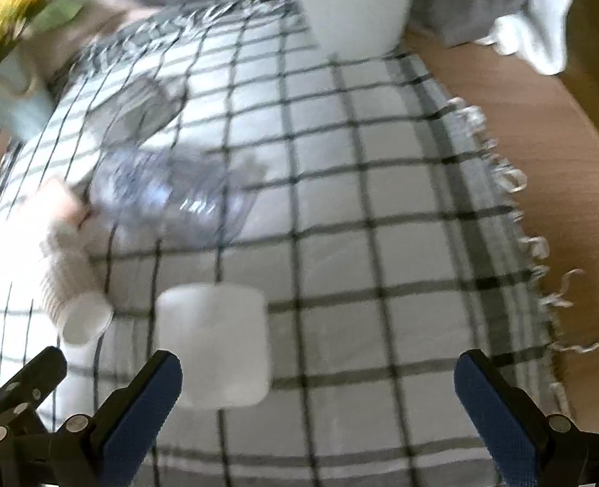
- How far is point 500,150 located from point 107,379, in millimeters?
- About 389 mm, straight-line.
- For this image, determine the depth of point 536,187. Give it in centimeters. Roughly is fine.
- The camera is 23 cm from point 536,187.
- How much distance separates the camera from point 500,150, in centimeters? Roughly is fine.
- Roughly 26 cm.
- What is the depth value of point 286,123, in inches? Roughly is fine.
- 12 in.
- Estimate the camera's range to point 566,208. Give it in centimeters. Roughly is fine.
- The depth is 22 cm.
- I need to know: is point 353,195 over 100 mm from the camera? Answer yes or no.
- Yes.
